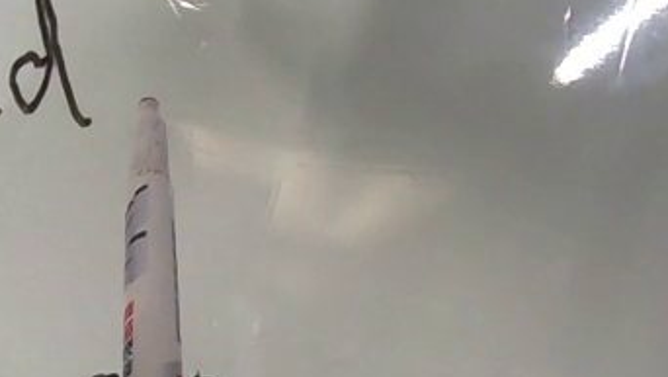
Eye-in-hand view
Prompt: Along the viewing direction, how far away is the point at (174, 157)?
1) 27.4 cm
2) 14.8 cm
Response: 1)

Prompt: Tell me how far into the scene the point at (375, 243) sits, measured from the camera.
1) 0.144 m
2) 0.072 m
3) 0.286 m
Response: 3)

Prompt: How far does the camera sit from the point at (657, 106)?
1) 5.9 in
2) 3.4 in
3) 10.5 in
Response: 3)

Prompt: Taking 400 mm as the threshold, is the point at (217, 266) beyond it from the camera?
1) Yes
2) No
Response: 2)

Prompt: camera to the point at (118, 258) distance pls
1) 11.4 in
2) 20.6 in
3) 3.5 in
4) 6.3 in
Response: 1)

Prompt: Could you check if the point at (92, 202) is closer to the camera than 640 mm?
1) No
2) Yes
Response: 2)

